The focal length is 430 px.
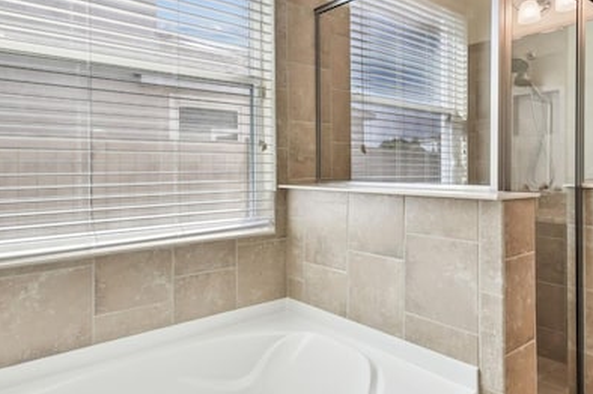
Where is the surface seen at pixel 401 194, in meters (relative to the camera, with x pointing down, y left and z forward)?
(-0.01, -0.39, 1.58)

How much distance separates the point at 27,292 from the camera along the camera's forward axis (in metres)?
1.48

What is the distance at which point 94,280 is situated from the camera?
5.25 feet

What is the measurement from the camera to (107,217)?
1615 mm

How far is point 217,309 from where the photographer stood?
1.91 m

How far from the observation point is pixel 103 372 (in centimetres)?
153

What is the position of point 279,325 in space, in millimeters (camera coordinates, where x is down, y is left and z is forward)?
(560, 72, 1938)

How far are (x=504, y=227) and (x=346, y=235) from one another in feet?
2.17

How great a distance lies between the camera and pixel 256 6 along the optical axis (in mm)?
1932

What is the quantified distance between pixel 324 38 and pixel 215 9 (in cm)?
60

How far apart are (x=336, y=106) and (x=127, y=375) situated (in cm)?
149

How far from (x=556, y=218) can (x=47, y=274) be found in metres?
2.07

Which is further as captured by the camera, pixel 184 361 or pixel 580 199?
pixel 580 199

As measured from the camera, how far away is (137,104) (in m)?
1.65

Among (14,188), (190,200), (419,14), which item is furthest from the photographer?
(419,14)

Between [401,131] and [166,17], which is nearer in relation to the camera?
[166,17]

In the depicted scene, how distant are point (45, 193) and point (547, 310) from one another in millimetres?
2052

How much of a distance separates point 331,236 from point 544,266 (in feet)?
2.95

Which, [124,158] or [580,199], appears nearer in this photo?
[124,158]

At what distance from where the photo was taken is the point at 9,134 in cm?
142

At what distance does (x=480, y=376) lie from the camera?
1.40 metres

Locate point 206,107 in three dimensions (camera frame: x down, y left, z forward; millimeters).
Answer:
(-383, 376, 1831)

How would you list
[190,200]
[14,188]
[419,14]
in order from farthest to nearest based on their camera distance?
[419,14], [190,200], [14,188]
